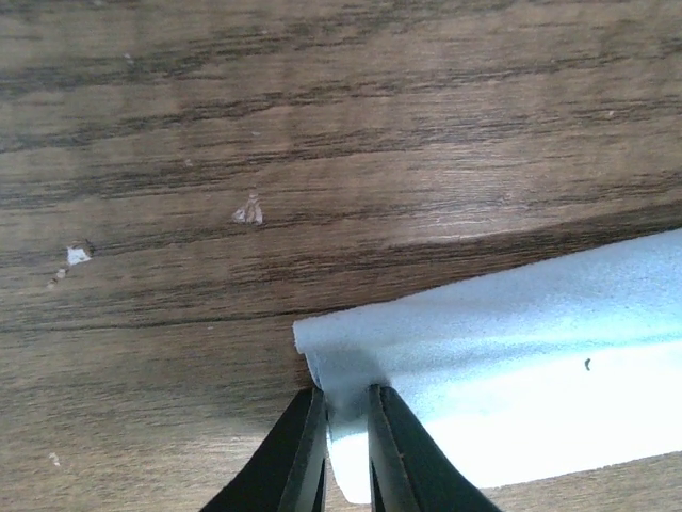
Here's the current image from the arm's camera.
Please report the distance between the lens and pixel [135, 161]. Depth: 7.2 cm.
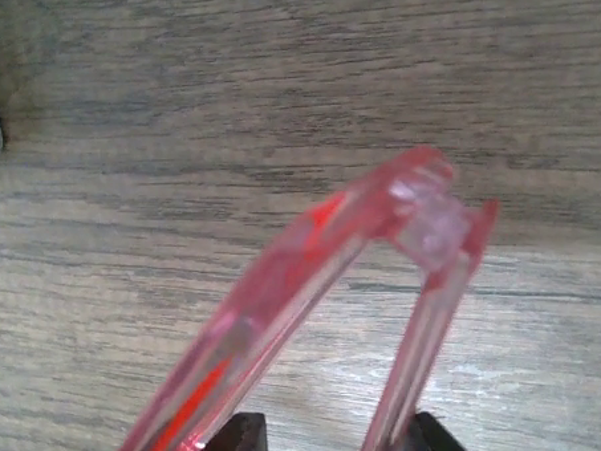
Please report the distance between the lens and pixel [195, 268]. Depth: 15.8 cm.
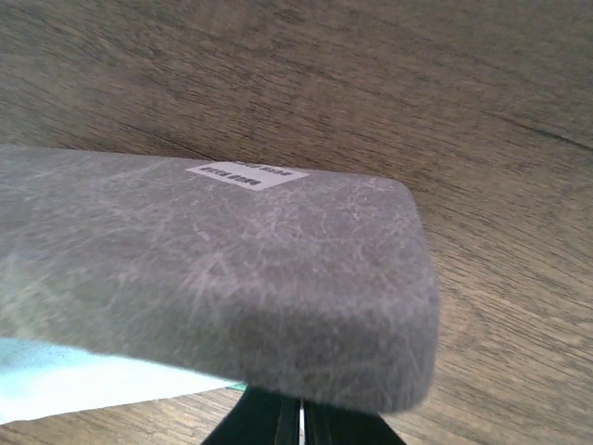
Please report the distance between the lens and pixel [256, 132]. Depth: 12.5 cm.
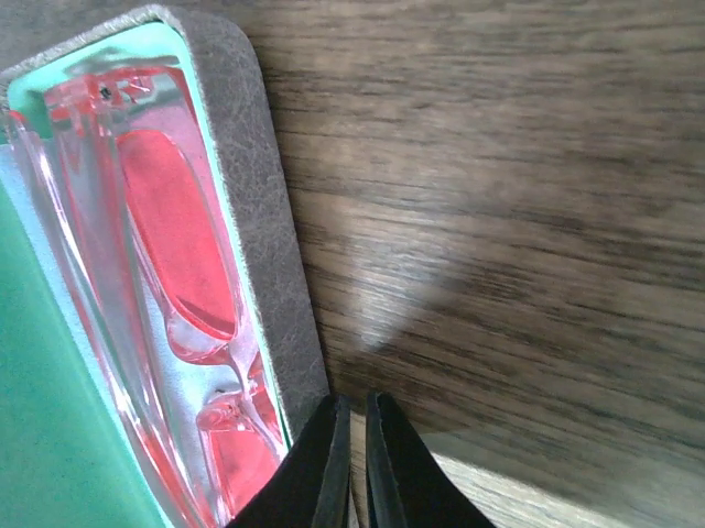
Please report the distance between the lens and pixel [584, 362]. Depth: 6.8 cm.
